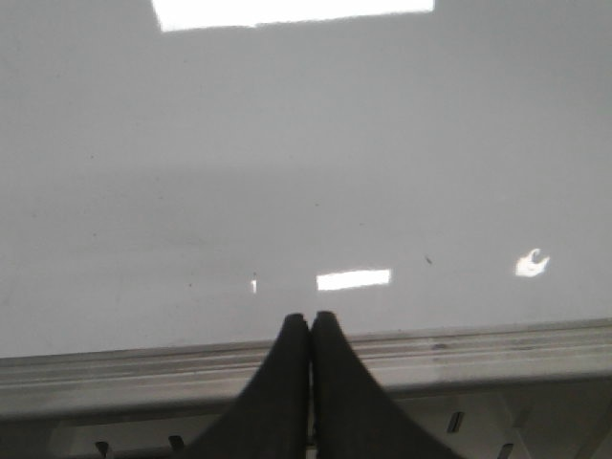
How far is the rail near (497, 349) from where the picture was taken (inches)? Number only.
6.6
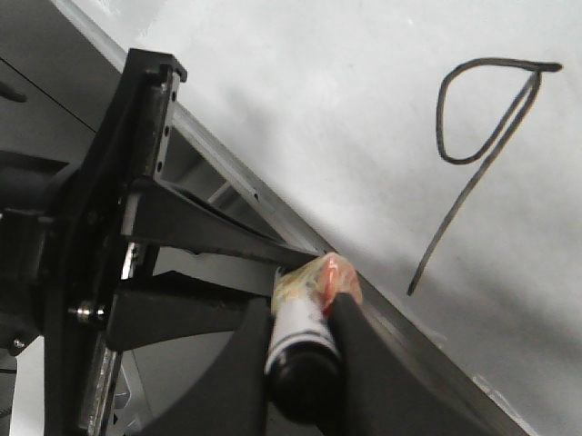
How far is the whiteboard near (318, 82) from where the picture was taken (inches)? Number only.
8.7
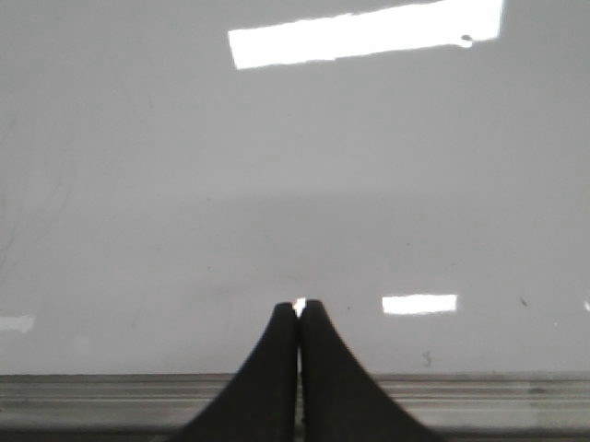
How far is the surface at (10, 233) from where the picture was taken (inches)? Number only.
7.4
